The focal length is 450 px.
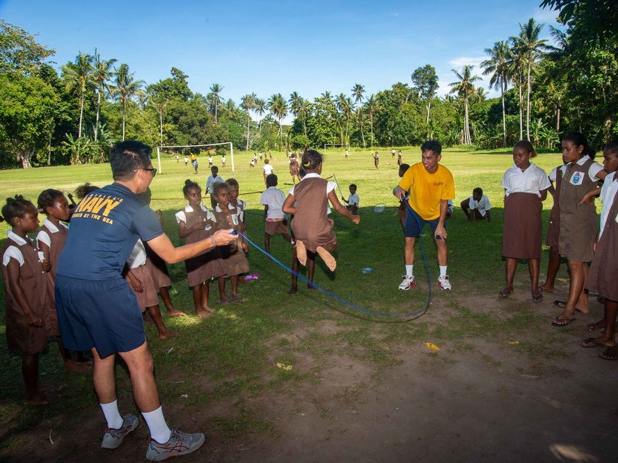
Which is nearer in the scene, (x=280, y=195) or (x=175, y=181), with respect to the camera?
(x=280, y=195)

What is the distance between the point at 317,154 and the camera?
599cm

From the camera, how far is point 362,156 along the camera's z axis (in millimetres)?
58443

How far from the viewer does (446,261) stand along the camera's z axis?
22.7 ft

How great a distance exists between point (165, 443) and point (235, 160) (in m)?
60.3

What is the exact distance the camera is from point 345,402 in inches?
159

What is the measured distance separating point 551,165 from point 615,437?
29608 mm

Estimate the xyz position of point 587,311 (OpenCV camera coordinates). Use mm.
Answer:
(3685, 1053, 5762)

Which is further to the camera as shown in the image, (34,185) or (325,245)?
(34,185)

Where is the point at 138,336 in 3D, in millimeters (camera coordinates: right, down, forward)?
(-1301, 799, 3444)

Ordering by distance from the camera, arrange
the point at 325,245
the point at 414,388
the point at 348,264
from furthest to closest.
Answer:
the point at 348,264
the point at 325,245
the point at 414,388

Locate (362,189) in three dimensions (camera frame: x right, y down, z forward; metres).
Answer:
(2.73, -2.12, 22.36)

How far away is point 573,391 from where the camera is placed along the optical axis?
4.00 meters

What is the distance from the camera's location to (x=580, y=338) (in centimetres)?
507

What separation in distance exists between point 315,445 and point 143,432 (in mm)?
1500

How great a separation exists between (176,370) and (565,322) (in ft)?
15.2

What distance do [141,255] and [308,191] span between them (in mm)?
2182

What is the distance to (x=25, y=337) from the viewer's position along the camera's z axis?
431 centimetres

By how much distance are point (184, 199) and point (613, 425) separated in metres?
18.8

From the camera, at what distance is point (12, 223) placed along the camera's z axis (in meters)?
4.47

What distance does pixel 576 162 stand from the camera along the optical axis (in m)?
5.68

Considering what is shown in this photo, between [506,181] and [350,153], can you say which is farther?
[350,153]

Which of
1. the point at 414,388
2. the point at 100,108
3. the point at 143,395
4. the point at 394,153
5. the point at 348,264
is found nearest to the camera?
the point at 143,395
